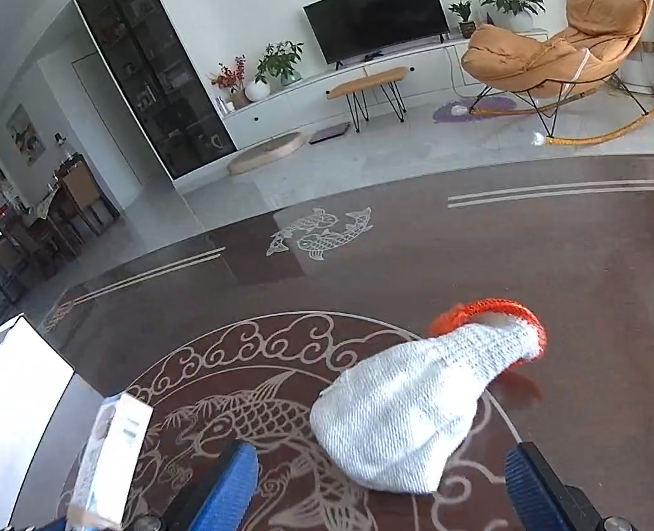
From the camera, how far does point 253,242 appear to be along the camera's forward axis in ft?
1.360

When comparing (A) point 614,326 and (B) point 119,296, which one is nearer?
(A) point 614,326

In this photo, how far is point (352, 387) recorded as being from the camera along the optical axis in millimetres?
154

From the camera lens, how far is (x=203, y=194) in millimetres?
2961

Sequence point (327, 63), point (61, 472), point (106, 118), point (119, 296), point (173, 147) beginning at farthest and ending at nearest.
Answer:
1. point (106, 118)
2. point (173, 147)
3. point (327, 63)
4. point (119, 296)
5. point (61, 472)

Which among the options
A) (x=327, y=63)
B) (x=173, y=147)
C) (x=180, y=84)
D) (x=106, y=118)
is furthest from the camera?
(x=106, y=118)

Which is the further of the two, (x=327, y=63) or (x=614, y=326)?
(x=327, y=63)

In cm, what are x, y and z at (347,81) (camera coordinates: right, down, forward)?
(10.8, -129.8, 252.5)

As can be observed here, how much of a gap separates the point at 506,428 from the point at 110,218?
15.762 ft

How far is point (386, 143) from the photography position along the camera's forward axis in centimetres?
214.5

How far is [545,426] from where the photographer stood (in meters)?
0.143

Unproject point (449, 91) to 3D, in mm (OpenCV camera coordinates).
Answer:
(756, -1194, 2335)

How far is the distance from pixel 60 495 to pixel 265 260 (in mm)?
292

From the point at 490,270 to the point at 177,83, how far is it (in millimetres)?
3434

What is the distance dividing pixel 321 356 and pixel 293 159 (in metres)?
2.472

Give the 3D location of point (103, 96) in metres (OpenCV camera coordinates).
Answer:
(-2.664, -2.120, 3.804)

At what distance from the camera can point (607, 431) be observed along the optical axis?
127 millimetres

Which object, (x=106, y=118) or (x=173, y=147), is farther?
(x=106, y=118)

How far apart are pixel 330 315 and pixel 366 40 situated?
9.044 feet

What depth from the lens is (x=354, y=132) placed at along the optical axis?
100.14 inches

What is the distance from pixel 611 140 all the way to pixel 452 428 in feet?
5.884

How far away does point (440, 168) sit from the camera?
1616mm

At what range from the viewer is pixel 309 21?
8.129 feet
